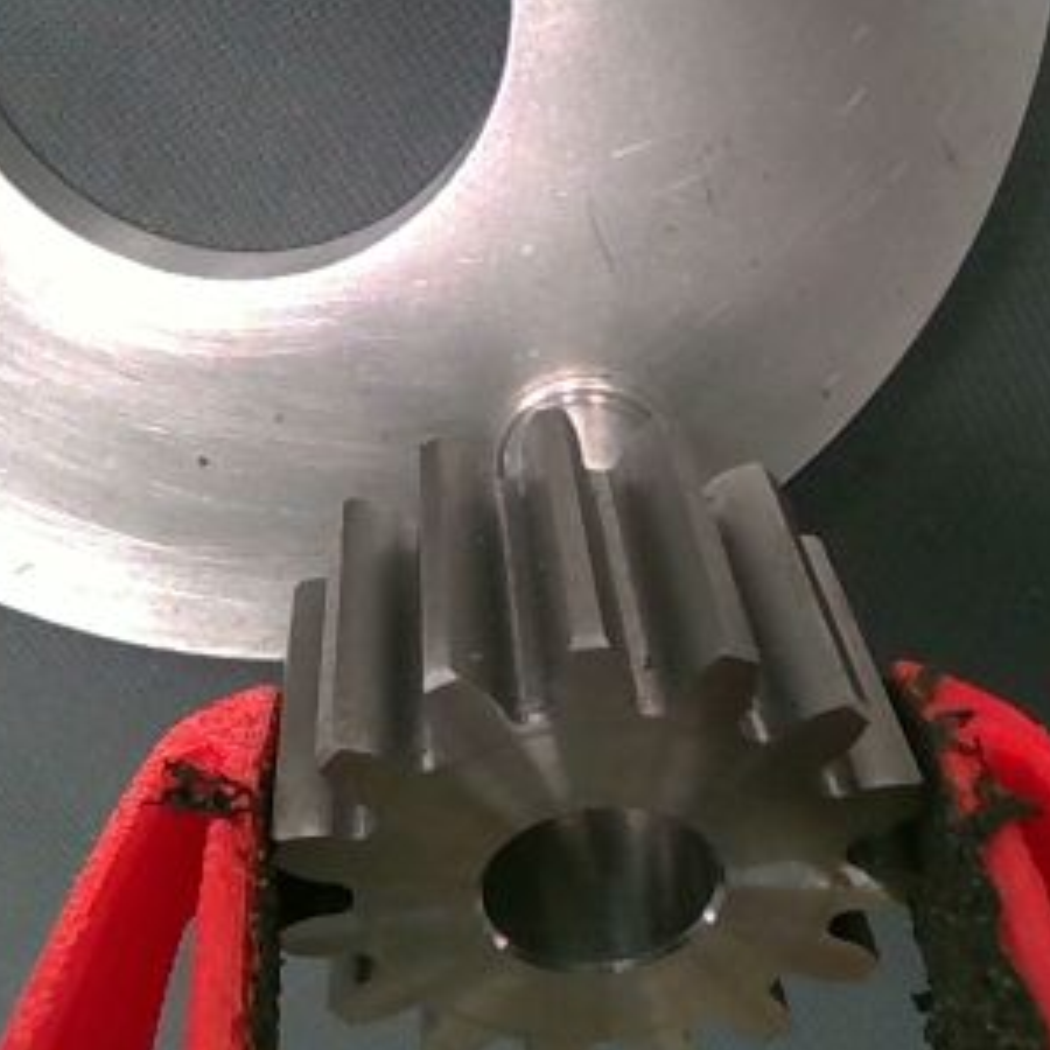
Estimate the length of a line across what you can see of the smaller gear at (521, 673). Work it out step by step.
True span ≈ 4.6 cm
Edge pixels: (424, 448), (685, 1048)
Span in the image = √((685 − 424)² + (1048 − 448)²) = 654 px
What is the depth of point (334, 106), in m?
0.12
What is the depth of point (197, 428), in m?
0.13
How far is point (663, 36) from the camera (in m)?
0.11
